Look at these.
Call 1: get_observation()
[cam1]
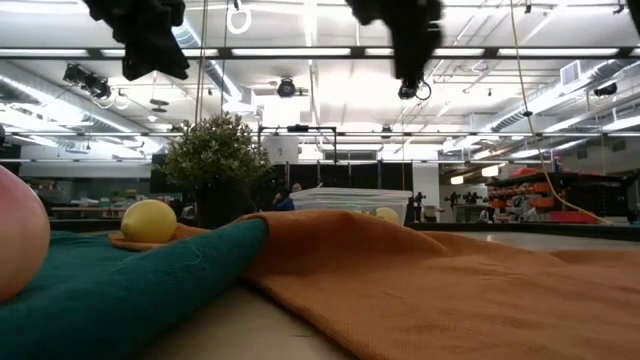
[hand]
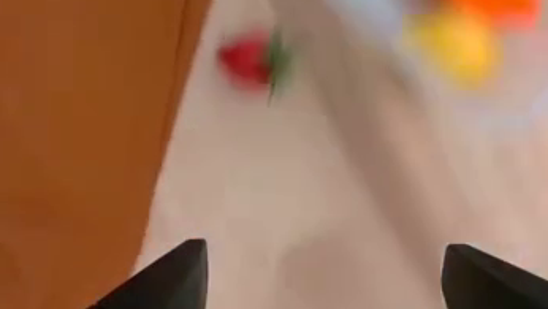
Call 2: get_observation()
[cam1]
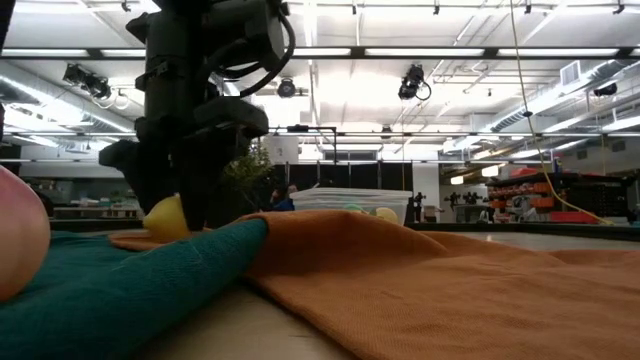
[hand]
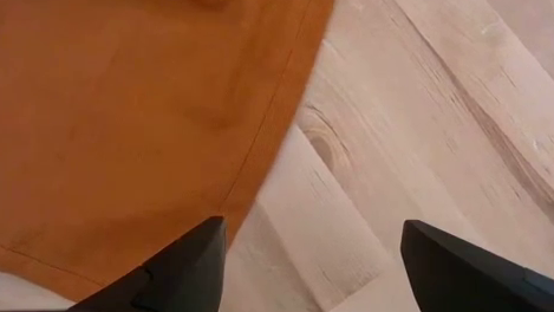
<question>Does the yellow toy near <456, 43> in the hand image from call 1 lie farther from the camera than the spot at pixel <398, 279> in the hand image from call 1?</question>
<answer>No.</answer>
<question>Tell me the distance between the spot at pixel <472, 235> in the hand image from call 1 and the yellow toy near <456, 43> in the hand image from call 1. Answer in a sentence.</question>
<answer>The distance from the spot at pixel <472, 235> in the hand image from call 1 to the yellow toy near <456, 43> in the hand image from call 1 is 12.8 cm.</answer>
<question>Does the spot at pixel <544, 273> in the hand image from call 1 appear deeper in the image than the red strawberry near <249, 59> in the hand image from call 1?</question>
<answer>Yes.</answer>
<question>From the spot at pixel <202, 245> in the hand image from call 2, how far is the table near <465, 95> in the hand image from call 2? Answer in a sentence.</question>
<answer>The real-world distance between the spot at pixel <202, 245> in the hand image from call 2 and the table near <465, 95> in the hand image from call 2 is approximately 19.5 cm.</answer>
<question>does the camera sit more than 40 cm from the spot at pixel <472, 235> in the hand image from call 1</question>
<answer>No.</answer>
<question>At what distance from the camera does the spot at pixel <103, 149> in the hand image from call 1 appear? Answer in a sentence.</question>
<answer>The spot at pixel <103, 149> in the hand image from call 1 has a depth from the camera of 29.0 cm.</answer>
